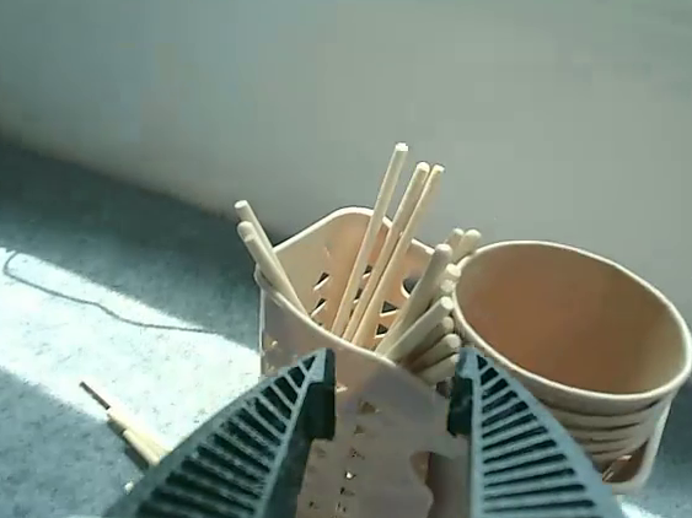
Give the 3D distance separating pixel (380, 134) and the pale wall located at (455, 75).
A) 37 millimetres B) 141 millimetres C) 73 millimetres D) 275 millimetres
C
What's the distance from my viewpoint to the pale wall located at (455, 75)?
A) 216 millimetres B) 367 millimetres C) 625 millimetres D) 1064 millimetres
B
So how far away from us is pixel (183, 181) in this picture?
A) 518 millimetres B) 293 millimetres
A
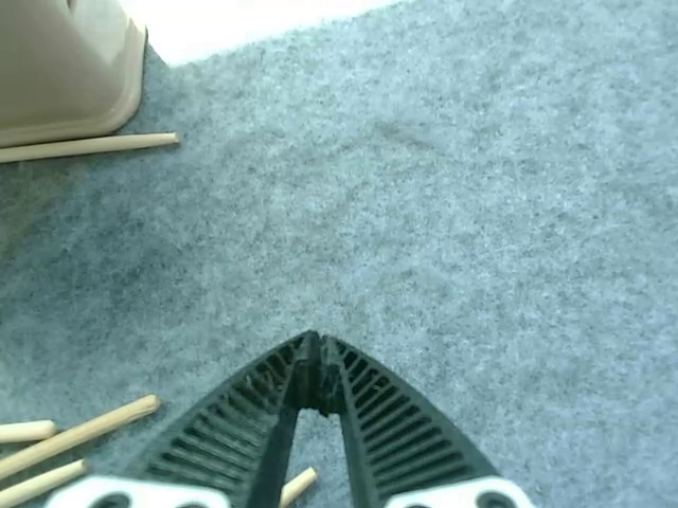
Give the 3D distance separating pixel (417, 216) and the chopstick located at (90, 148).
A) 135 millimetres B) 255 millimetres
A
What's the distance from my viewpoint to the chopstick located at (90, 148)?
A) 655 millimetres B) 358 millimetres C) 1201 millimetres D) 195 millimetres
D
So how far away from us is pixel (612, 344) in this picture?
A) 222 millimetres B) 157 millimetres
B
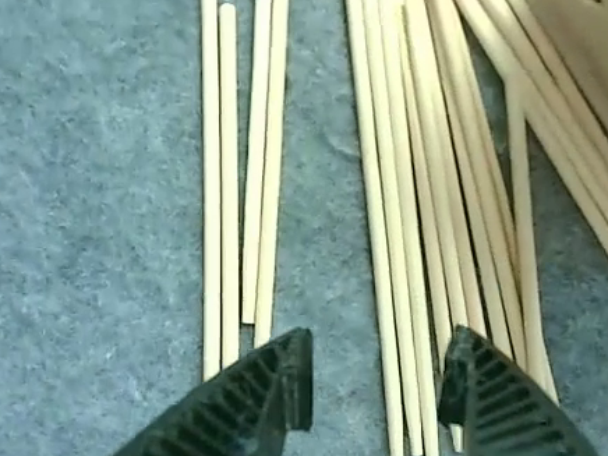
Give the 3D distance separating the loose chopsticks located at (412, 169) and pixel (96, 53).
A) 204 millimetres B) 119 millimetres
B
What's the distance from my viewpoint to the loose chopsticks located at (412, 169)?
A) 154 millimetres B) 104 millimetres C) 332 millimetres D) 226 millimetres
D
So how far away from us is pixel (243, 2) in this picture?
A) 229 millimetres B) 437 millimetres
A
